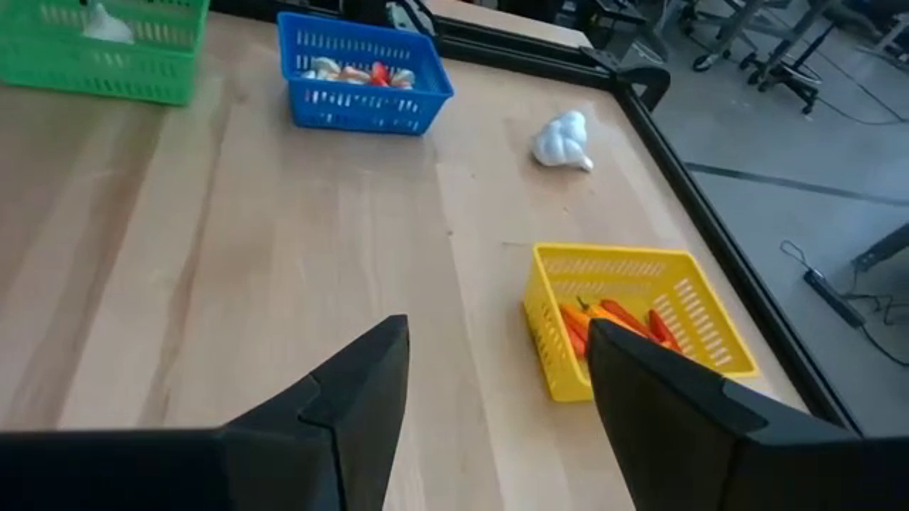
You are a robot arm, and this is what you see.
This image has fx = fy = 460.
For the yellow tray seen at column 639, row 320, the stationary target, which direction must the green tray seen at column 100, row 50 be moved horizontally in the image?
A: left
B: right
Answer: B
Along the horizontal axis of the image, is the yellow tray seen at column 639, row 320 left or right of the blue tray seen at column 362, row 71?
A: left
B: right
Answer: B
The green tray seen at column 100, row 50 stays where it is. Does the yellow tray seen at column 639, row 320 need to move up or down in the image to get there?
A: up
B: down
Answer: A
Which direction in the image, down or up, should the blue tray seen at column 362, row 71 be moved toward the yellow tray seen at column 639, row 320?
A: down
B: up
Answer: A
